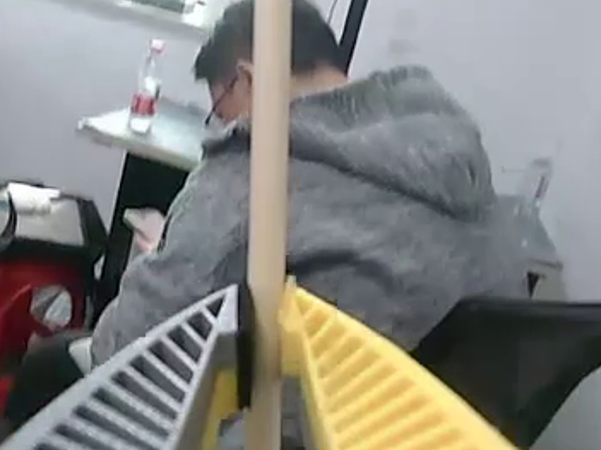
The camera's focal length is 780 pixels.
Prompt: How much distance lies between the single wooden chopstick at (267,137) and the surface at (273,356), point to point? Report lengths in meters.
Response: approx. 0.039 meters

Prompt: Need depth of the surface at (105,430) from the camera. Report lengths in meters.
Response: approx. 0.095 meters

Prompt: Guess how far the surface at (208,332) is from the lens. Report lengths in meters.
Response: approx. 0.121 meters

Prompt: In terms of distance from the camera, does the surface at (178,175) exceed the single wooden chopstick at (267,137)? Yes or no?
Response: yes

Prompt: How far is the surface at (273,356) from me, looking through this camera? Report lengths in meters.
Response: approx. 0.136 meters

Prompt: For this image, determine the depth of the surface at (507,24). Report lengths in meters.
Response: approx. 1.980 meters

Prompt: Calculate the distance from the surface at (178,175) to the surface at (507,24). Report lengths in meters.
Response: approx. 0.924 meters

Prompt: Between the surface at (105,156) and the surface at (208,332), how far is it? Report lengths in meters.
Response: approx. 2.154 meters

